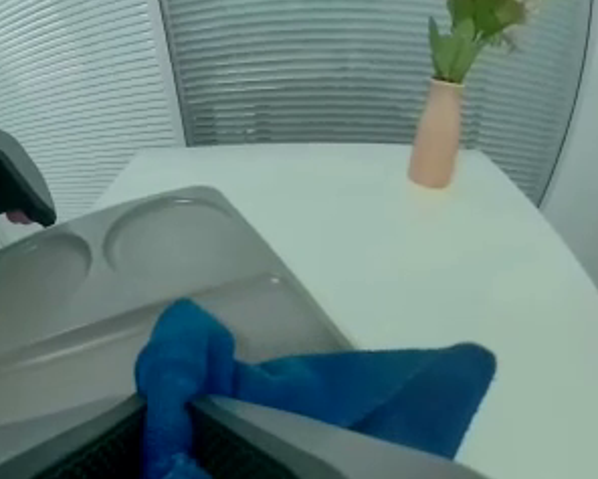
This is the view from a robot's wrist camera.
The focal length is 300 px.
Looking through the camera, the lid at (140,273) is about 13.8 centimetres away.
Measured from the camera, the spot at (219,57) is 67.5 centimetres away.
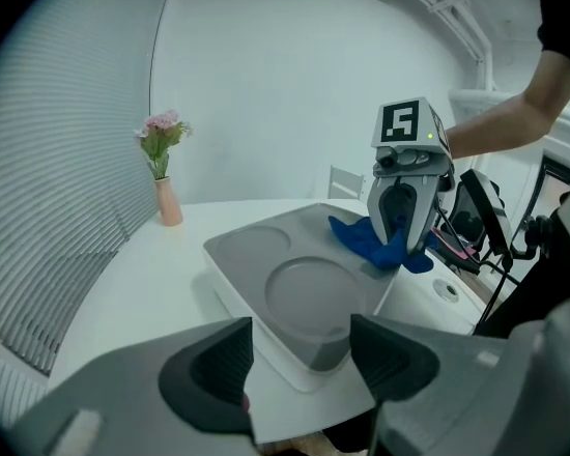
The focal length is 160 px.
Looking through the camera, the spot at (320,333) is about 9.3 centimetres away.
Measured from the camera, the box at (297,295) is 12.1 centimetres away.
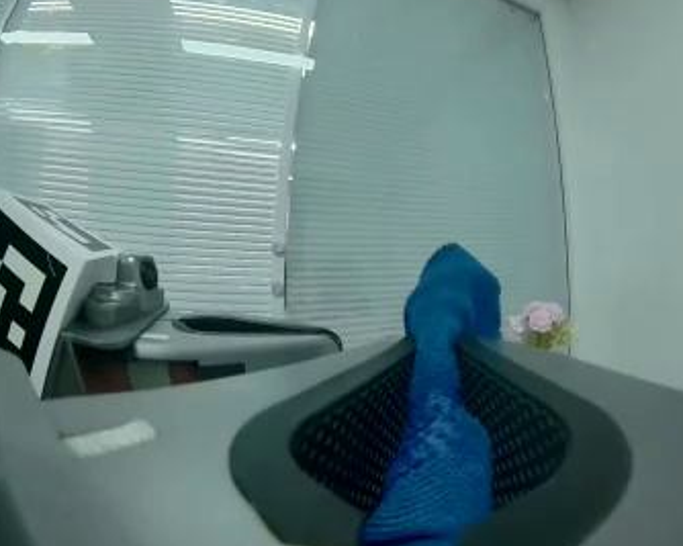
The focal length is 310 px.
Looking through the camera, the spot at (592,352) is about 102.3 centimetres away.
Measured from the camera, the spot at (332,289) is 92.3 centimetres away.
